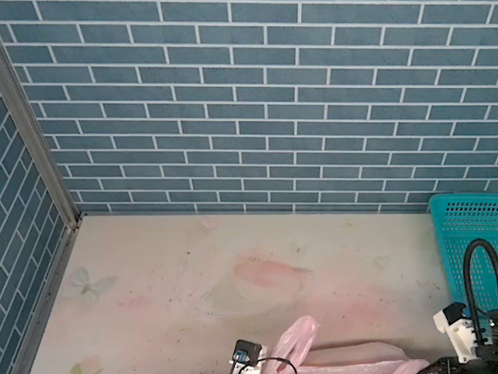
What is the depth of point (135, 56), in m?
0.964
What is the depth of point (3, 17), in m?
0.906
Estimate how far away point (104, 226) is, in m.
1.237
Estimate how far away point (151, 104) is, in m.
1.041
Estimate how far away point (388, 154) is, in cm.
114.3
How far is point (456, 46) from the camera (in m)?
0.951
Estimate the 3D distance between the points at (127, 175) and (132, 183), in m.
0.024
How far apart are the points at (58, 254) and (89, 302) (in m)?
0.226
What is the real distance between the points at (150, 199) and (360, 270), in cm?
54.9
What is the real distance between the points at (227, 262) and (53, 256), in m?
0.431
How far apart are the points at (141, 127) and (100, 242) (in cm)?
30.2
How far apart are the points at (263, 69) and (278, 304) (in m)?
0.477
